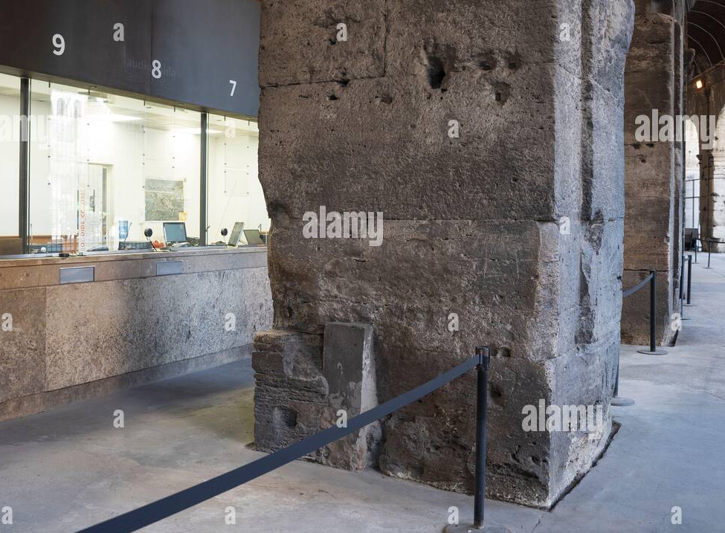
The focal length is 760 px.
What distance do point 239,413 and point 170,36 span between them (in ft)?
13.0

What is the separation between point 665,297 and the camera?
29.0 ft

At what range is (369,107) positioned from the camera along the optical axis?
14.6ft

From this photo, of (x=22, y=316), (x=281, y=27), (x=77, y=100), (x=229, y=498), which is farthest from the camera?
(x=77, y=100)

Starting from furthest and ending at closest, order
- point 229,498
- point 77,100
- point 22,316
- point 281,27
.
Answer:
point 77,100
point 22,316
point 281,27
point 229,498

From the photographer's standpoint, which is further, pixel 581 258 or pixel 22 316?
pixel 22 316

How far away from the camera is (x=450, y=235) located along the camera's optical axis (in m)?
4.21

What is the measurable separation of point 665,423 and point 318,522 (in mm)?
2991

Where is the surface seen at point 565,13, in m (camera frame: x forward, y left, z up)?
(4.03, -1.07, 1.34)

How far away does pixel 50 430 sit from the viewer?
525 centimetres

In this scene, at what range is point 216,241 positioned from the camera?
842cm

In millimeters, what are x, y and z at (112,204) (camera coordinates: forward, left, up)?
(7043, 2333, 576)

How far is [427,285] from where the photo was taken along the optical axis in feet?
14.1

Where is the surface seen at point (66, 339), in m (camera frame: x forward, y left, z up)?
(5.90, 2.32, -0.57)

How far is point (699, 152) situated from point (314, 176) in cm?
2955

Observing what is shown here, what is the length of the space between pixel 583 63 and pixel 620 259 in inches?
66.2

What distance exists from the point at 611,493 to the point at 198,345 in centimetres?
437

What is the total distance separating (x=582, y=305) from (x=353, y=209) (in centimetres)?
151

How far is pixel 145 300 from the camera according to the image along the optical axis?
666 centimetres

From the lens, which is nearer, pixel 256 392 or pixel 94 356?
pixel 256 392

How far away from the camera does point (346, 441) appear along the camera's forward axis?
14.6 feet

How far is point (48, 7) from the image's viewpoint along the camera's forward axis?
613cm

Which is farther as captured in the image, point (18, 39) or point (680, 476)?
point (18, 39)
